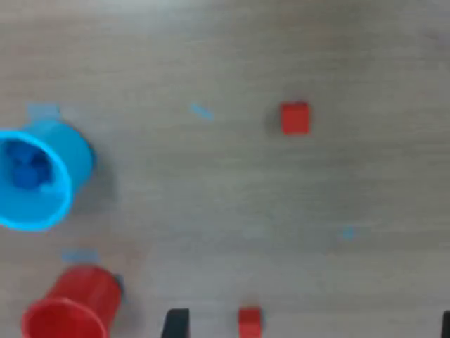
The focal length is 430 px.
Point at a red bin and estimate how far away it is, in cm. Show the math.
Pixel: (83, 306)
Endpoints: (36, 301), (119, 301)
Size in the image = 119 - 36 = 83 px
True size ≈ 9.2 cm
Depth = focal length * true size / size in the image = 430 * 9.2 / 83 = 47.7 cm
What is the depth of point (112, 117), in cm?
43.4
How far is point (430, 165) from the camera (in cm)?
42.9
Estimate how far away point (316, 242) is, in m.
0.474
